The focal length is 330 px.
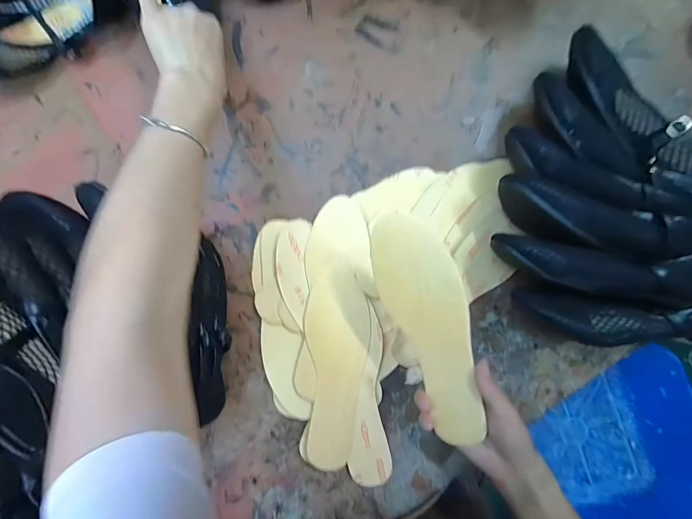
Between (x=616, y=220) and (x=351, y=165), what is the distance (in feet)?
0.919

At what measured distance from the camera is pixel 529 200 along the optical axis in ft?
1.061

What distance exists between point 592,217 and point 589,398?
3.259 feet

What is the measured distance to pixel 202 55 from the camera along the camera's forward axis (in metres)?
0.314

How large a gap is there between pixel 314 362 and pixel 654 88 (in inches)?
20.34

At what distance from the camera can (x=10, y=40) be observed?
42.3 centimetres

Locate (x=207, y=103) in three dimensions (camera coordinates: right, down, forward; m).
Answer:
(-0.123, -0.139, 0.297)

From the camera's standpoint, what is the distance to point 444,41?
416 mm

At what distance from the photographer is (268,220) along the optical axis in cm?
41.7

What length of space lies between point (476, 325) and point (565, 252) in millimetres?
132

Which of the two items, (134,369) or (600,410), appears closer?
(134,369)

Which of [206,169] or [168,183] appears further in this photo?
[206,169]

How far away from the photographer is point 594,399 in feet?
3.344

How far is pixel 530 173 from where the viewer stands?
1.100ft

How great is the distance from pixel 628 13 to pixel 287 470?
698 millimetres

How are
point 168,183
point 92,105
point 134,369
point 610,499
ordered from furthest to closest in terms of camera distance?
1. point 610,499
2. point 92,105
3. point 168,183
4. point 134,369

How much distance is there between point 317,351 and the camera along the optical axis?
39.3cm

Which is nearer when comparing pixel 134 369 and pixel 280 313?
pixel 134 369

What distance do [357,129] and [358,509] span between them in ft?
1.539

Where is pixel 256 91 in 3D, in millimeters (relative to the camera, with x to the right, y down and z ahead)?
(-115, -216, 428)

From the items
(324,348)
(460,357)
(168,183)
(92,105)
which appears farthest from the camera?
(92,105)

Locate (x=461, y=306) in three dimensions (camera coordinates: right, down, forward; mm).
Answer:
(104, 42, 300)

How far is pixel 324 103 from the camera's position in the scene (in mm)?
422
